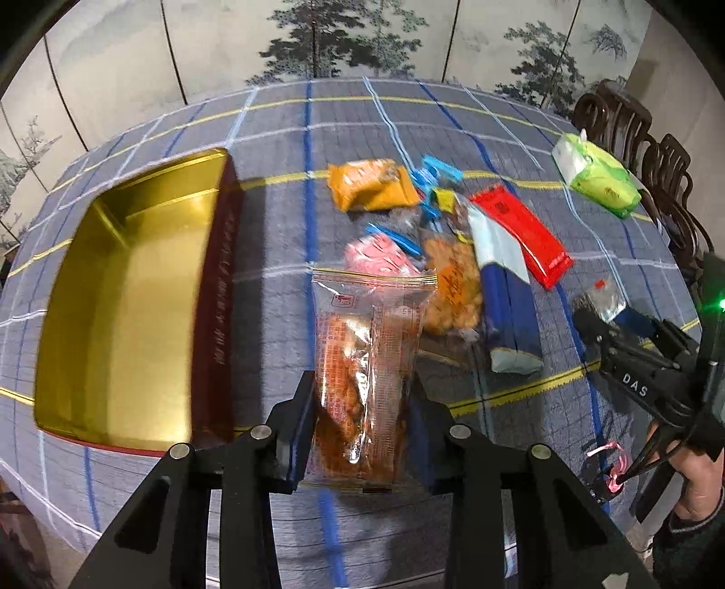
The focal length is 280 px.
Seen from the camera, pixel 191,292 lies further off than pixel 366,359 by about 80 mm.
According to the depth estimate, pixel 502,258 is 173 mm from the camera.
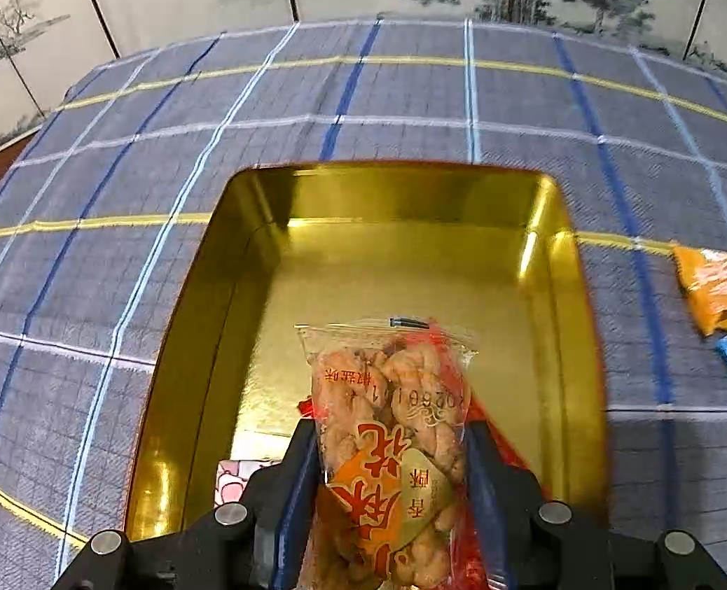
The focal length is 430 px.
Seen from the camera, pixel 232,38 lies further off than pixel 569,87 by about 128 mm.
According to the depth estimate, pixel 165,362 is 167 mm from the camera.
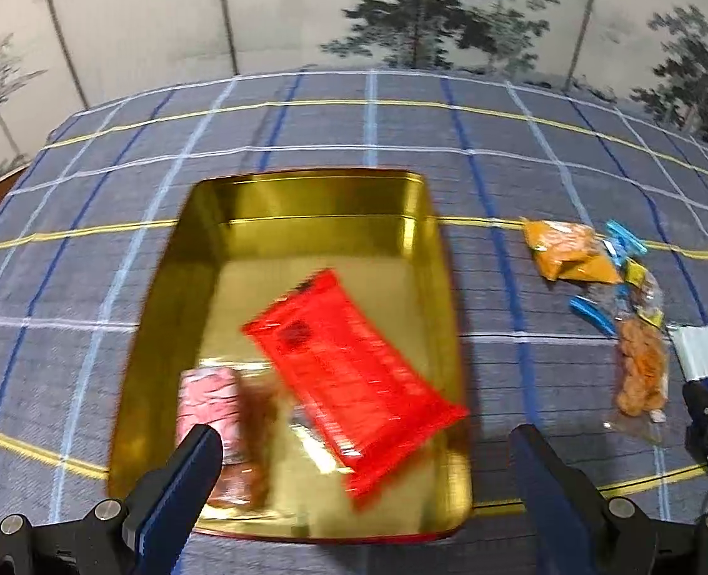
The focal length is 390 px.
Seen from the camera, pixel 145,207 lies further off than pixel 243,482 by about 164 mm.
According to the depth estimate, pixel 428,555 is 164 mm from the camera.
